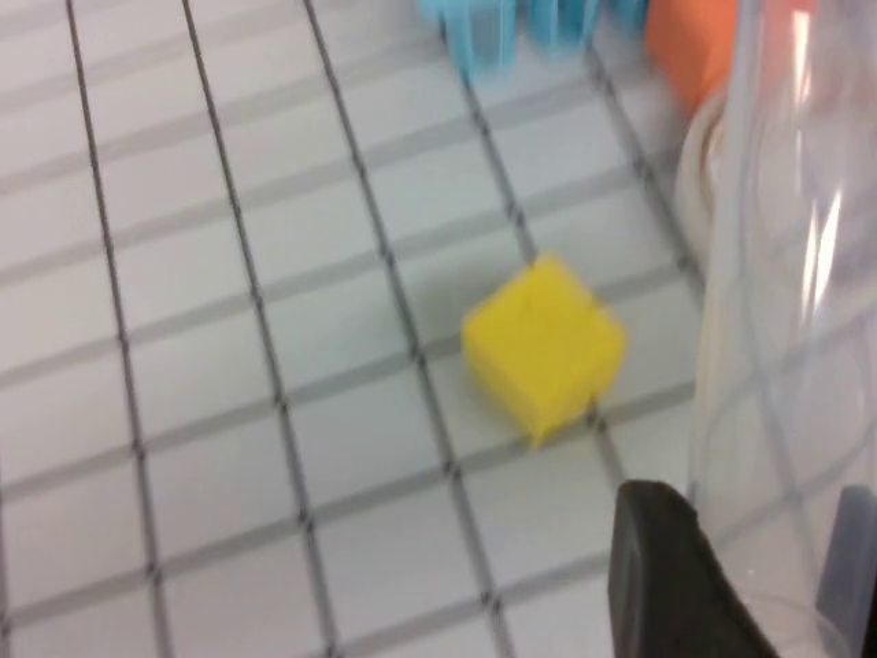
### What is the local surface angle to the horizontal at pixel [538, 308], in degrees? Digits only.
1

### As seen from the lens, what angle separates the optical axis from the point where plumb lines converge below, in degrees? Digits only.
24

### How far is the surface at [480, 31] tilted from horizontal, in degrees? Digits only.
86

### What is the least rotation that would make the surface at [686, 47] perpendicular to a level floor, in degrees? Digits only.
1

